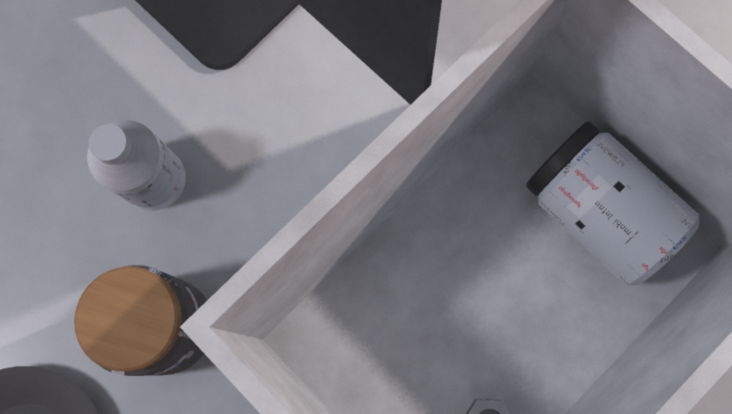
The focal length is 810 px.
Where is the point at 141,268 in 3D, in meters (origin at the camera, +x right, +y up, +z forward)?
(-0.175, -0.048, 0.631)

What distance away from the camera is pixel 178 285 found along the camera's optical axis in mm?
650

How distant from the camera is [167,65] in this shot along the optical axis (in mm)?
788

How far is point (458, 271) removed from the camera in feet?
2.41

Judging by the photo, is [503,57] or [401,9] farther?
[503,57]

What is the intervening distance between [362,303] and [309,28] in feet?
0.90

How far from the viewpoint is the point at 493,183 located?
751mm

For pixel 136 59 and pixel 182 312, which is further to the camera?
pixel 136 59

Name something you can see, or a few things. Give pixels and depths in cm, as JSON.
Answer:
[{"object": "bottle", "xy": [135, 165], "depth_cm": 66.2}, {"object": "jar", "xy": [613, 204], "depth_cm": 65.9}]

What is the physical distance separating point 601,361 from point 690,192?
6.57 inches

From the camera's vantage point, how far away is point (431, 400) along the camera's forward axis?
71.4cm

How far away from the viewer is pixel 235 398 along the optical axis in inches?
28.46

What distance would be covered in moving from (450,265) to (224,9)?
0.33 meters

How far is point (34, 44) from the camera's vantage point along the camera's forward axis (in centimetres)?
79.7

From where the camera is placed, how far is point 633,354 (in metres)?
0.68

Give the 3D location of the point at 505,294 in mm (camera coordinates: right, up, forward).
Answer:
(126, -79, 730)

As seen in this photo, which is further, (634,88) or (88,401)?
(88,401)

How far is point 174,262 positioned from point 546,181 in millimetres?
344
